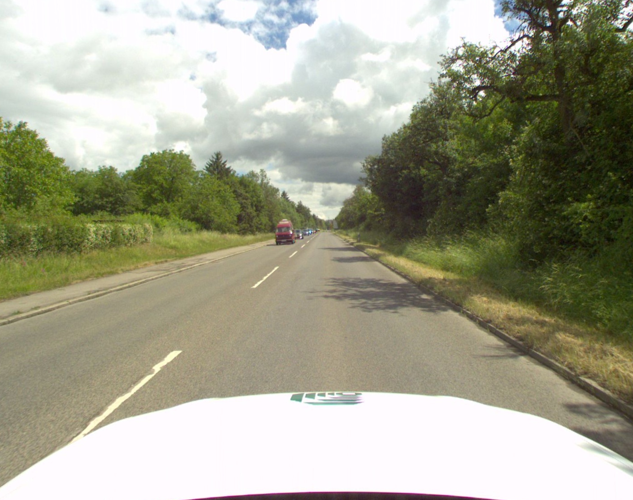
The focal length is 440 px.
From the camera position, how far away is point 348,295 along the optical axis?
32.5 feet

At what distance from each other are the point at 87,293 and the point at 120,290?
1.22 metres

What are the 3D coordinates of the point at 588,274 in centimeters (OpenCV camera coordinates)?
(526, 46, 844)

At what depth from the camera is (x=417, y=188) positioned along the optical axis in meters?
28.3

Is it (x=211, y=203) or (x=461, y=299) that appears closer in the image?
(x=461, y=299)

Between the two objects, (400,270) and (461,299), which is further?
(400,270)

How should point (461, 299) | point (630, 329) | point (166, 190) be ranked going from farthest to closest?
point (166, 190) → point (461, 299) → point (630, 329)

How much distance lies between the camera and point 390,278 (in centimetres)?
1304

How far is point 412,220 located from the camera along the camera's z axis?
1243 inches

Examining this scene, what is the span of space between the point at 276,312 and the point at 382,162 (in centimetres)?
2595

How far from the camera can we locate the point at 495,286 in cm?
1043

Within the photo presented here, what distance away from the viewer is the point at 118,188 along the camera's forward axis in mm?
48561

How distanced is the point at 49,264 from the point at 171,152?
191 feet

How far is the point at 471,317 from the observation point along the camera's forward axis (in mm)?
7331

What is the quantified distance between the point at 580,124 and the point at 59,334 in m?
11.1

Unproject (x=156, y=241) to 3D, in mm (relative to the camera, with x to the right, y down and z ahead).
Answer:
(-12512, -677, 34435)

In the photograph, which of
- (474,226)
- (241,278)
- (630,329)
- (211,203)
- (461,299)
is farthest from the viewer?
(211,203)

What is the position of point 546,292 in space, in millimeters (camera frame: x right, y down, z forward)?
(4242, 767, 8100)

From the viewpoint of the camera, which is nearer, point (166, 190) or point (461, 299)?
point (461, 299)

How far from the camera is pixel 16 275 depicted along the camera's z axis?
590 inches

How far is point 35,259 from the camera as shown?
59.0ft

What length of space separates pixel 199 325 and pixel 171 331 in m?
0.46

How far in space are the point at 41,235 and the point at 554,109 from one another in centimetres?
1953
